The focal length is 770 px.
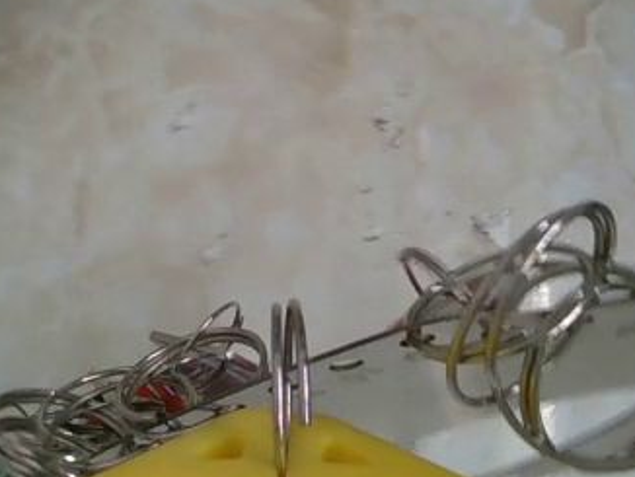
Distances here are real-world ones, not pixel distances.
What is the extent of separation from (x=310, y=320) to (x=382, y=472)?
0.17 m

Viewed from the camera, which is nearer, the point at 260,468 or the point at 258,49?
the point at 260,468

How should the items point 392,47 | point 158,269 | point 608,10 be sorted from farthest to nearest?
point 608,10 → point 392,47 → point 158,269

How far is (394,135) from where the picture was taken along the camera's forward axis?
0.913ft

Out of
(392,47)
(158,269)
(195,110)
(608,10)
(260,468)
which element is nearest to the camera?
(260,468)

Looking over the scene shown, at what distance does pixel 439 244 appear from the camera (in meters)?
0.26

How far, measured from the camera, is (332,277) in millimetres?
253

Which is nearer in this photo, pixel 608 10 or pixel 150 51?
pixel 150 51

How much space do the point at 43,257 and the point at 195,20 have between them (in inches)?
4.29

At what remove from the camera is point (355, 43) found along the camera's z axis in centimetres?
29.3

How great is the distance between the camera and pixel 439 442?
9.32 inches

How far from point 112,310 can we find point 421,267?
0.333 feet

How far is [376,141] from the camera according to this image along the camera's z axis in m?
0.28

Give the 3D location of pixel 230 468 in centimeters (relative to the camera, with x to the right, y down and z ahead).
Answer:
(-0.9, 2.3, 7.8)

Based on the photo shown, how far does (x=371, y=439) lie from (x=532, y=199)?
0.20 meters

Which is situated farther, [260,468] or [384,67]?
[384,67]

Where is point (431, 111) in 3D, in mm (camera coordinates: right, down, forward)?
(42, -47, 284)

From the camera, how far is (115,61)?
27.6 cm

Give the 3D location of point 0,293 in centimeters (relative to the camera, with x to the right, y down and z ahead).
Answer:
(-9.9, 1.7, 23.7)

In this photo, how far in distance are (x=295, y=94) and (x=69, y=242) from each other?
97 mm

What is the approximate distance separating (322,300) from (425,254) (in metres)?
0.04

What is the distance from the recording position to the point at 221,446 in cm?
8.4

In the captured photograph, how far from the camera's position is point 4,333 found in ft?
0.76
